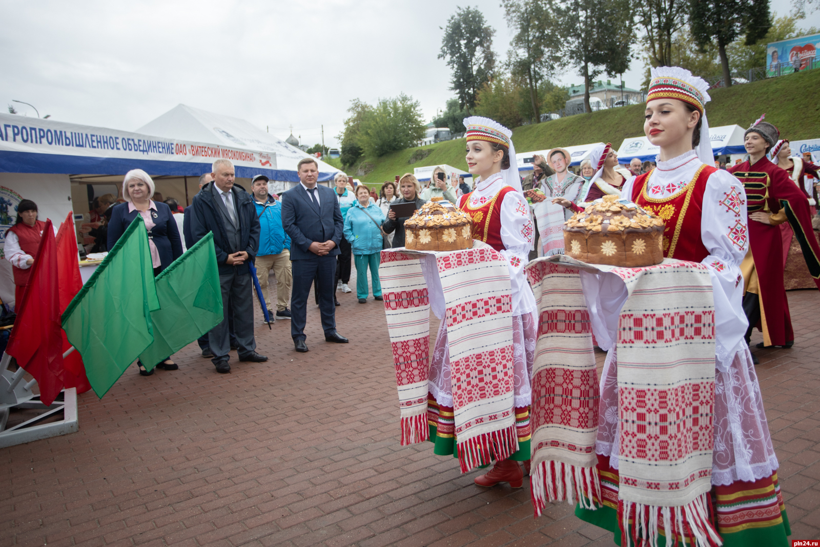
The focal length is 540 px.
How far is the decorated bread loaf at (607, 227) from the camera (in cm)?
212.3
